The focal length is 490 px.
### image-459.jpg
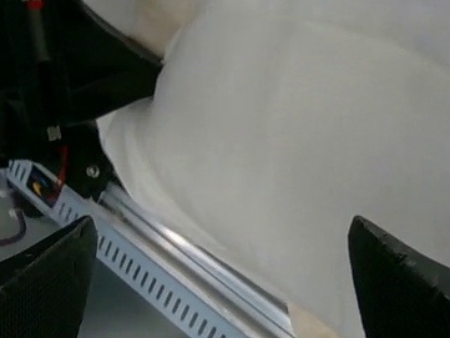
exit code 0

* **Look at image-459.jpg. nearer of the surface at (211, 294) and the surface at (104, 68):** surface at (104, 68)
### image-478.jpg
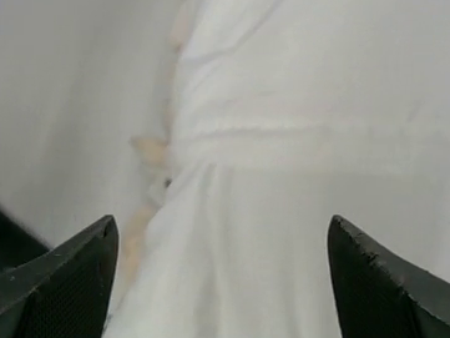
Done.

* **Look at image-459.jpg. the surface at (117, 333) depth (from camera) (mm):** 516
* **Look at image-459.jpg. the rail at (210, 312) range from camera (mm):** 457
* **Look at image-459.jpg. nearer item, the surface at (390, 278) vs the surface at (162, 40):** surface at (390, 278)
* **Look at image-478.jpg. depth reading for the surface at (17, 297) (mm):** 87
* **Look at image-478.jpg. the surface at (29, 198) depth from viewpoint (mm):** 630
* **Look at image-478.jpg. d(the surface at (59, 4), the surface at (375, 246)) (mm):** 670
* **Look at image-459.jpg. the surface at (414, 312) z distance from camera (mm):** 97
